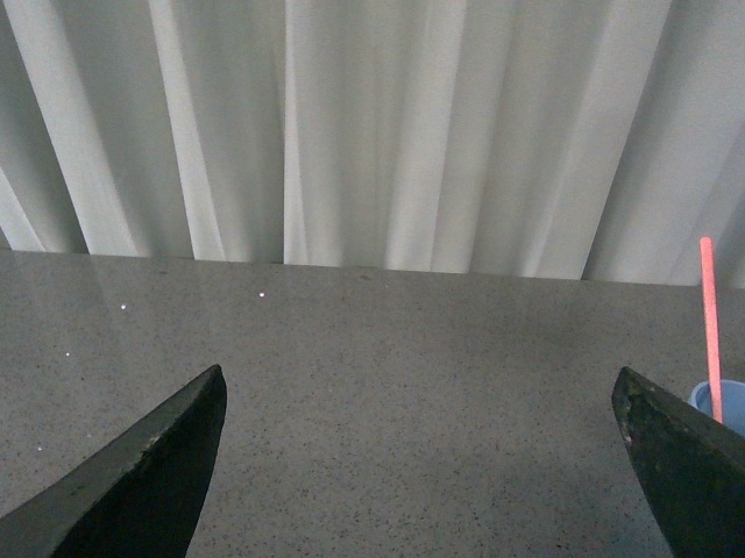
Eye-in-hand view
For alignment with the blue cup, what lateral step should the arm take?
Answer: Right: 268 mm
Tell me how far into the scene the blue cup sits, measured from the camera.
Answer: 351 mm
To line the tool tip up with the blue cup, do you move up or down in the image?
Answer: Down
